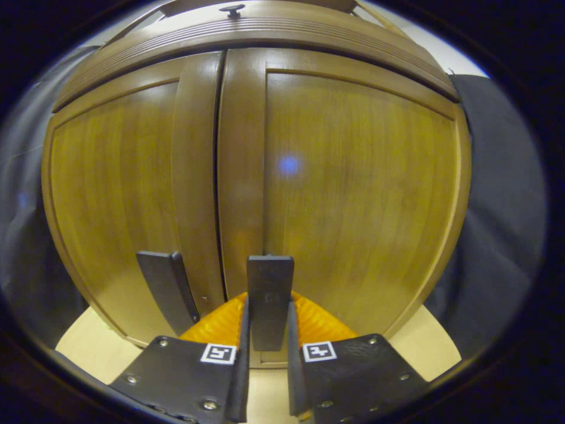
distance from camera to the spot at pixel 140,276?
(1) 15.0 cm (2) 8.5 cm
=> (1) 15.0 cm
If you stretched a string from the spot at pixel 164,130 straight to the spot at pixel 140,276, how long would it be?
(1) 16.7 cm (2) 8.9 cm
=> (1) 16.7 cm
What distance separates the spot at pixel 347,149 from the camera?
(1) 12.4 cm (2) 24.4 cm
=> (1) 12.4 cm
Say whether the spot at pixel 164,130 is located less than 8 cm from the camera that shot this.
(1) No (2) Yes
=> (1) No
